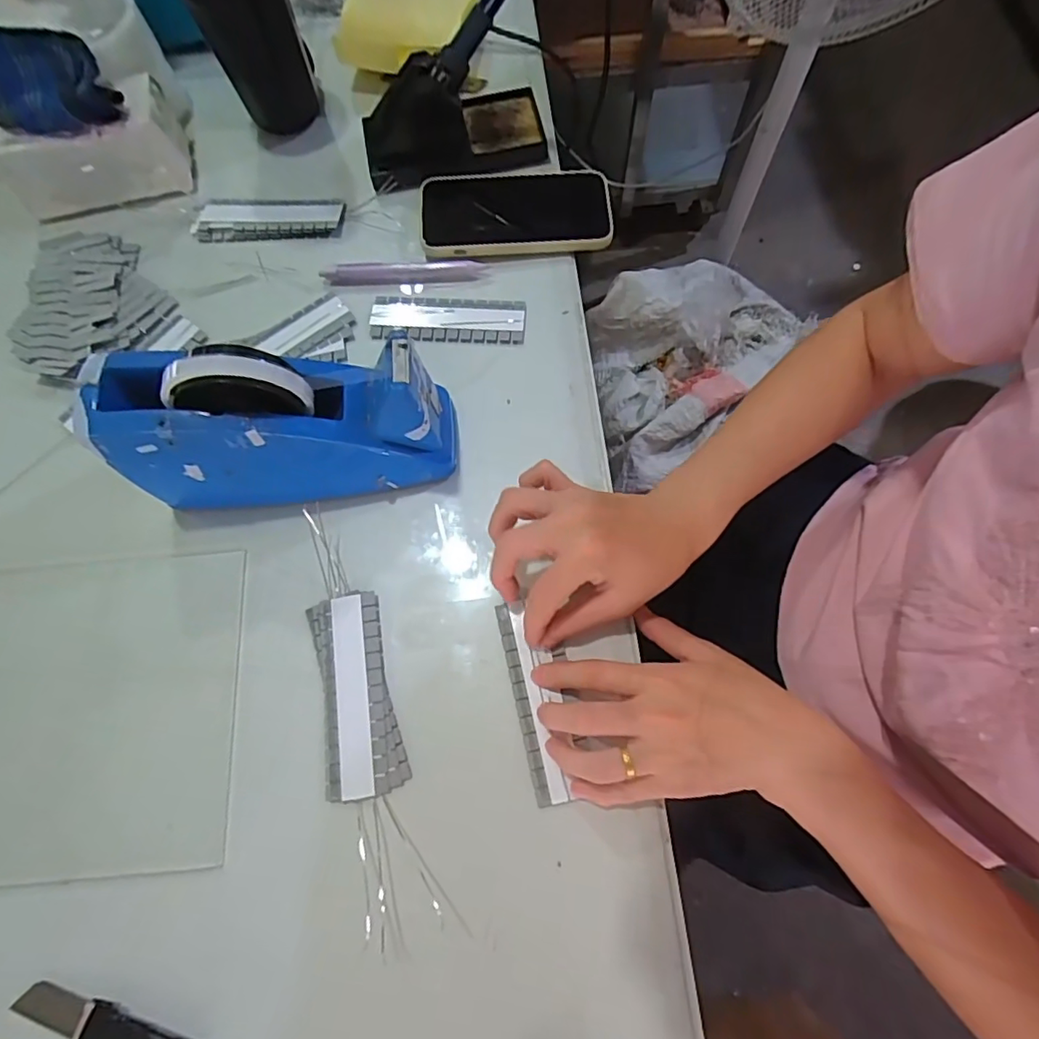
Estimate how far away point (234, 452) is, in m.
0.335
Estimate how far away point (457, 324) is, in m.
0.449
